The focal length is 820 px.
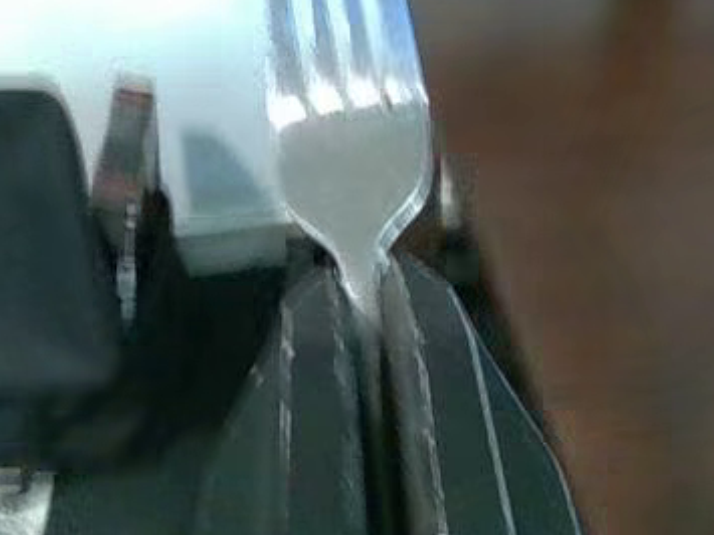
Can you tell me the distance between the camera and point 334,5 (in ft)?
0.470

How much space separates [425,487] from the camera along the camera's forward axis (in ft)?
0.236

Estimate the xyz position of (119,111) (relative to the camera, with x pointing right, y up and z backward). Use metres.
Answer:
(-0.280, 0.184, -0.938)

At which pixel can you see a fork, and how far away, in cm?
(340, 87), 13.3 cm

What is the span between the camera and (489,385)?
0.080 m

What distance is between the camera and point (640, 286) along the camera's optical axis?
288 mm

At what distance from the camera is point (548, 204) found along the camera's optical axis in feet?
1.065

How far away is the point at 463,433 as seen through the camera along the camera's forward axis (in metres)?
0.075

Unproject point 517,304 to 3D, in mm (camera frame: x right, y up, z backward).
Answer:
(54, -12, -284)

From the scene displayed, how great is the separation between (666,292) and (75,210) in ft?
2.182

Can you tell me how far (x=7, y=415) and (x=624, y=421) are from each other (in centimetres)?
84.0

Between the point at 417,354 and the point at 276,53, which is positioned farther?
the point at 276,53

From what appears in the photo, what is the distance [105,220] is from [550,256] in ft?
2.027

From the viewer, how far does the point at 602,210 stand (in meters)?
0.320

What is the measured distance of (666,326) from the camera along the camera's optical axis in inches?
10.76

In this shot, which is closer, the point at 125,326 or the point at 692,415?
the point at 692,415

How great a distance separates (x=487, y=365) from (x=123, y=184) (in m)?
0.806

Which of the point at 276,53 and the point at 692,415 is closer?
the point at 276,53
